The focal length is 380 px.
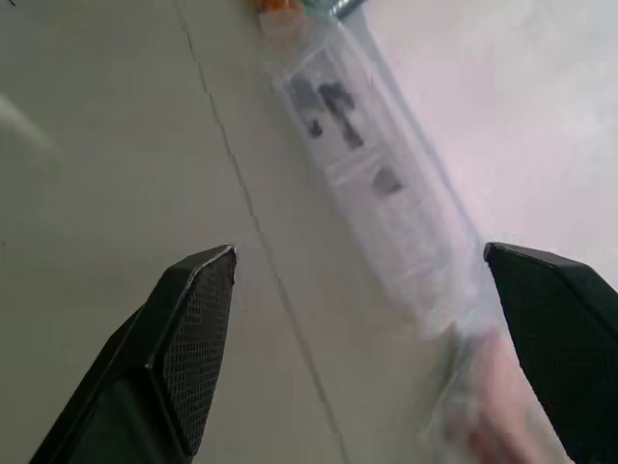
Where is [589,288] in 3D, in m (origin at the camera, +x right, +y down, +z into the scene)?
(0.051, 0.010, 0.067)

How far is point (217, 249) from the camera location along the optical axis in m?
0.10

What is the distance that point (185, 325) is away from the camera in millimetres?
67

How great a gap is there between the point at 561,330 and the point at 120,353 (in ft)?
0.26

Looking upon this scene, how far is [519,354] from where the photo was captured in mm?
87

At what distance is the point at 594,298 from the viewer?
6.5 cm

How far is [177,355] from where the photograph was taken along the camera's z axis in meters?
0.06

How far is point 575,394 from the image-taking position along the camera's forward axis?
6.7 cm

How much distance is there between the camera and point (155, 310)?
0.218 feet

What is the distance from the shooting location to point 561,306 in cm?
7.1

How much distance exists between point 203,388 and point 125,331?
0.066 feet

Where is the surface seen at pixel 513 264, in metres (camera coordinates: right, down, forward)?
(0.049, 0.008, 0.088)

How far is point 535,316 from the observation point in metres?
0.08

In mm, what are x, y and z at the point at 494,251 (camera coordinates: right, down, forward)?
(49, 5, 98)
